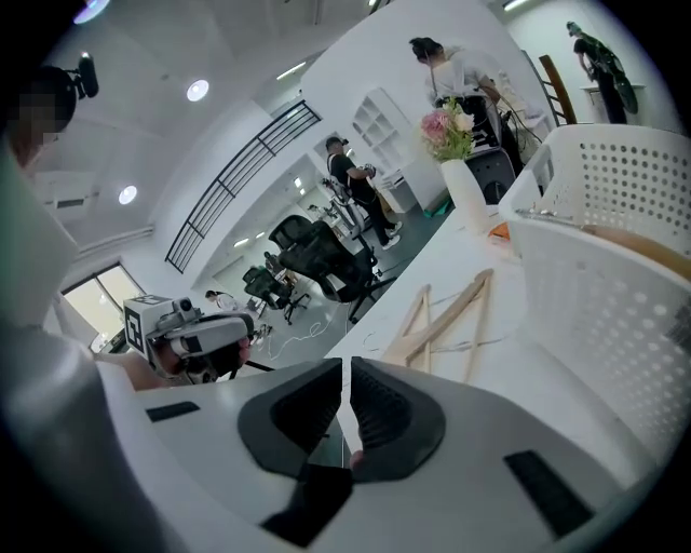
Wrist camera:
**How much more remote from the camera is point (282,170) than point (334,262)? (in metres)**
2.24

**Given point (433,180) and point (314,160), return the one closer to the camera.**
point (433,180)

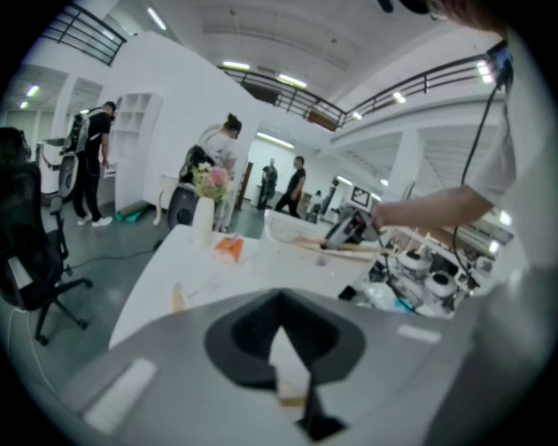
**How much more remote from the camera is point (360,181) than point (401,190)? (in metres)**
3.31

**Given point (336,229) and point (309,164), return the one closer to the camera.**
point (336,229)

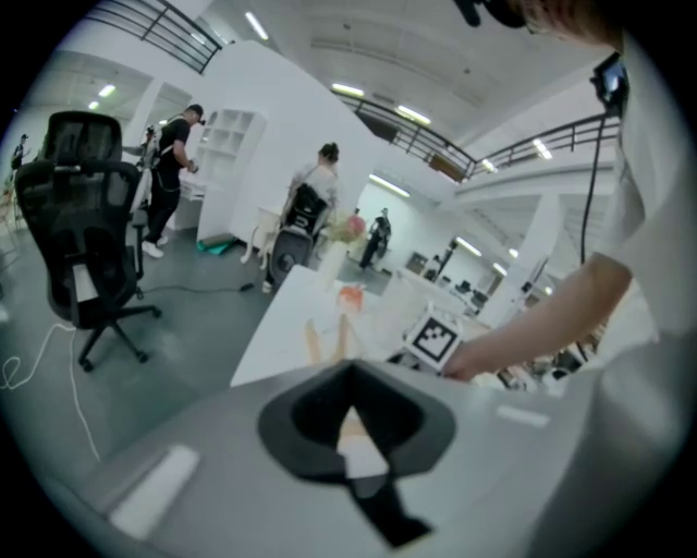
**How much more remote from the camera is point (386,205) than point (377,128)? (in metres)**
1.19

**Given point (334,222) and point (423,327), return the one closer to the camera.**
point (423,327)

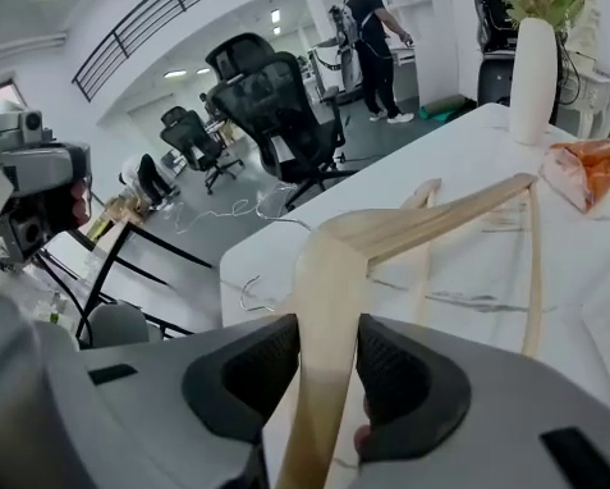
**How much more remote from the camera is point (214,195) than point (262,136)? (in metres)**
1.47

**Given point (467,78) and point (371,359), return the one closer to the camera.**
point (371,359)

